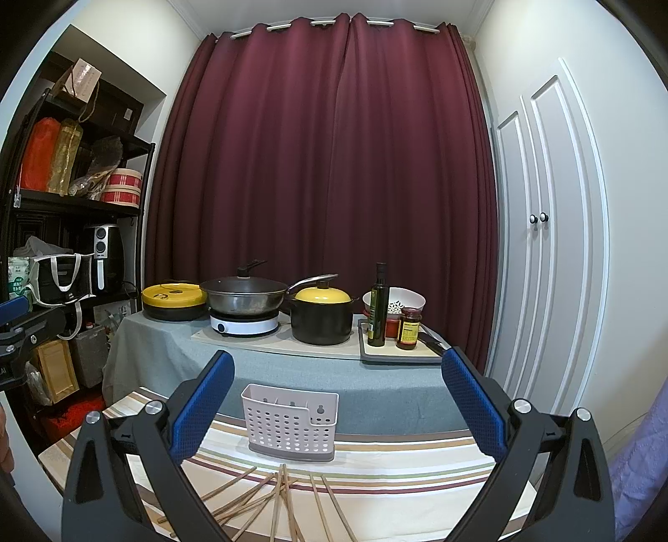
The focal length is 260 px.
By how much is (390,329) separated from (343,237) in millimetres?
487

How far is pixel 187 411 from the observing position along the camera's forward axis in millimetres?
68

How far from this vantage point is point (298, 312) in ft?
2.737

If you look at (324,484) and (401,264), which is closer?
(324,484)

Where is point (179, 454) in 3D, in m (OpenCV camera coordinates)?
(-0.051, 0.055, 0.057)

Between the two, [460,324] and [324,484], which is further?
[460,324]

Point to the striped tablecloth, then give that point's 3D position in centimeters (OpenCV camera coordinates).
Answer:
(397,467), at (12.5, 38.5, 41.8)

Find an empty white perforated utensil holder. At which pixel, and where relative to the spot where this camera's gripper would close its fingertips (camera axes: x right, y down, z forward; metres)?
(290, 423), offset (-0.089, 0.232, 0.297)

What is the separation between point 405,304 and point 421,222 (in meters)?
0.394

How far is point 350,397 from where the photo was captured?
0.640m

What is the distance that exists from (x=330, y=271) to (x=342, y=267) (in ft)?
0.200

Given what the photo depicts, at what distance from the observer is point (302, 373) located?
2.244ft

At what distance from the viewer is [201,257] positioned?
120.0 centimetres

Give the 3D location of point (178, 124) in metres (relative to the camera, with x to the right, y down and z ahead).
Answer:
(-0.884, -0.880, 1.022)

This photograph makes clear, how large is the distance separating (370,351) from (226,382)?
695 millimetres

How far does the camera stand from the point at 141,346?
691 mm

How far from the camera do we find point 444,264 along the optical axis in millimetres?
1107

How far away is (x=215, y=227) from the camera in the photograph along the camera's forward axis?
1.138m

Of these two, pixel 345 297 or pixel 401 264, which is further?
pixel 401 264
